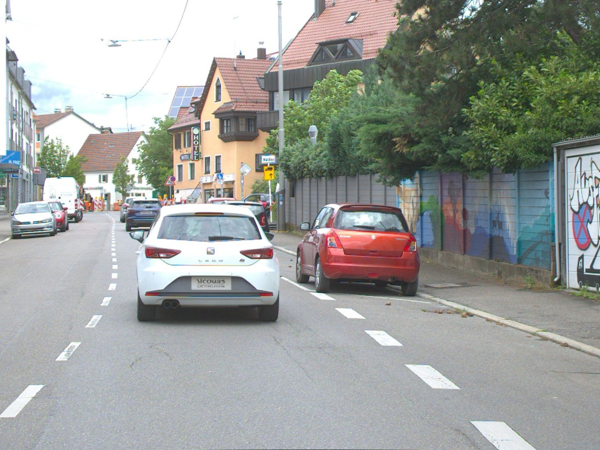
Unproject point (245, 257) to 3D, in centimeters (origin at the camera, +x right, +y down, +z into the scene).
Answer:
(-62, 37, 1470)

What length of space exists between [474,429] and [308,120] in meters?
48.4

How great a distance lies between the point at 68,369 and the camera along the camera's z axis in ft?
37.6

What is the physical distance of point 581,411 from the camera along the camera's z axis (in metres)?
9.74

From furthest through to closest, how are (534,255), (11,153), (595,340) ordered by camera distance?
(11,153)
(534,255)
(595,340)

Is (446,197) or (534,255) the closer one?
(534,255)

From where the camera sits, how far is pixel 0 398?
9.89 meters

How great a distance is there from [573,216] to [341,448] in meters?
13.6

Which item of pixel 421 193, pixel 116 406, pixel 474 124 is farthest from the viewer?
pixel 421 193

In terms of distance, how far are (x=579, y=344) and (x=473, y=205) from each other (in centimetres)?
1245

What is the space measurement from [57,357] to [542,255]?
11974 mm

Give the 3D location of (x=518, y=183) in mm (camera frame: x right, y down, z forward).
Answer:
(4070, -769, 23956)

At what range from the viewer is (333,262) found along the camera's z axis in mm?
20944

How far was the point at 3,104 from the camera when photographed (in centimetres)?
7398

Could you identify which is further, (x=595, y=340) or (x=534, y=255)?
(x=534, y=255)

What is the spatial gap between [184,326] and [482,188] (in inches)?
476

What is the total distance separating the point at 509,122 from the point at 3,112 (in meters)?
56.3

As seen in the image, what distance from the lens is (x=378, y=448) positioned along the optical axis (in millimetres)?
8065

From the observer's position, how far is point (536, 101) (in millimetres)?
22344

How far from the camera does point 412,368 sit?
1197 centimetres

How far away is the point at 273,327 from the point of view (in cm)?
1538

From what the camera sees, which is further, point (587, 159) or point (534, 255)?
point (534, 255)

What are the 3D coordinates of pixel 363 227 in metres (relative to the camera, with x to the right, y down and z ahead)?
(1.05, 0.04, 21.38)
